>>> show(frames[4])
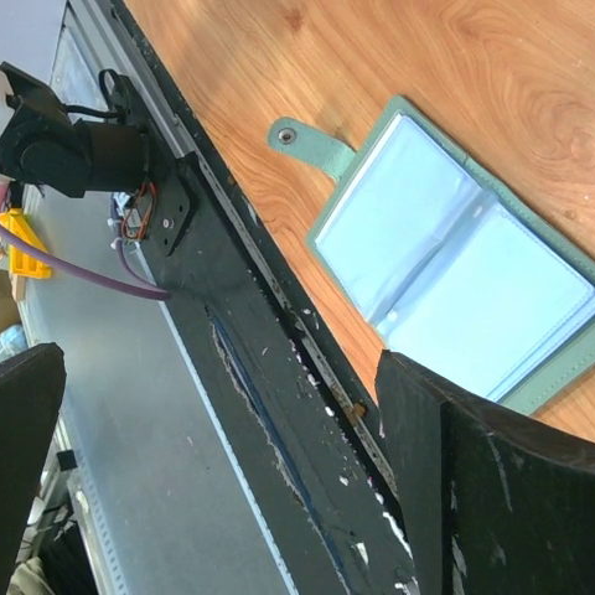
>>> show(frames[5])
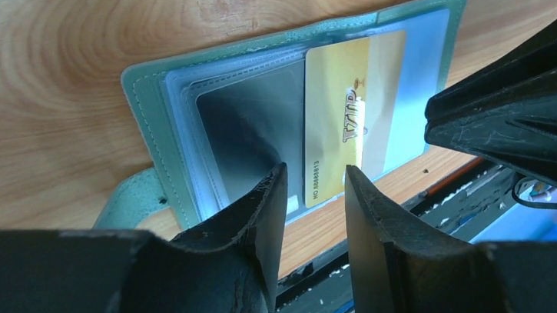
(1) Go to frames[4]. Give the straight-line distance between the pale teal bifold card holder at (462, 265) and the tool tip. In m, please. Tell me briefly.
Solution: My estimate: 0.151 m.
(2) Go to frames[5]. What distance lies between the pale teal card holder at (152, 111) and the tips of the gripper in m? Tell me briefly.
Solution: Around 0.071 m to the pale teal card holder at (152, 111).
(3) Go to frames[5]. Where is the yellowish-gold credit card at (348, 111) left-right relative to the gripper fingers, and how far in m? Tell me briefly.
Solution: About 0.015 m to the right, I think.
